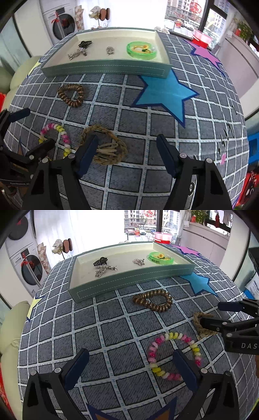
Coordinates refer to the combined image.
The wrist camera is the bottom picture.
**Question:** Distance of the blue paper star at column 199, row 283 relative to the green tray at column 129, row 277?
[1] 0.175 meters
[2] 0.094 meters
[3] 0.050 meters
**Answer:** 1

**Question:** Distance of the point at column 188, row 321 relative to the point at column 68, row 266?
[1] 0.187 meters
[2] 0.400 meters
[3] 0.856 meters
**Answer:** 2

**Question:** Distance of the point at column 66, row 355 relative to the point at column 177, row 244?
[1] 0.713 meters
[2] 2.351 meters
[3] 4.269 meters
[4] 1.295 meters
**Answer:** 2

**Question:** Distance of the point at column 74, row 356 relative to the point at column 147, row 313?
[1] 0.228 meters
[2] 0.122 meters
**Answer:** 2

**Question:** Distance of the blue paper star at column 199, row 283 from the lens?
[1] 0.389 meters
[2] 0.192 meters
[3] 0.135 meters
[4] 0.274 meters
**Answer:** 2

